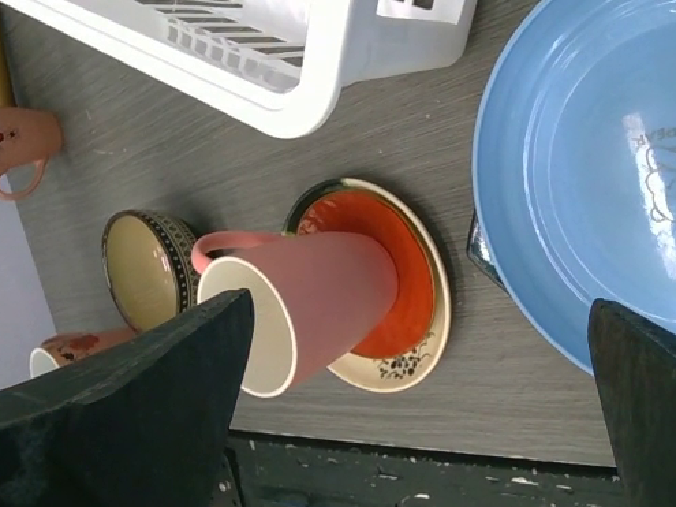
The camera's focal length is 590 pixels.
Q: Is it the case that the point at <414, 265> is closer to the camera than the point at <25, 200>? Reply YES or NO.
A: YES
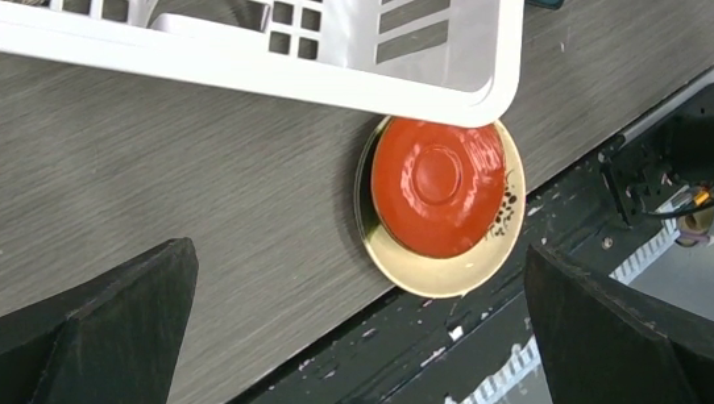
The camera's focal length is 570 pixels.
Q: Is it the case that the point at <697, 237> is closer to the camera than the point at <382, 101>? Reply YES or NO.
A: NO
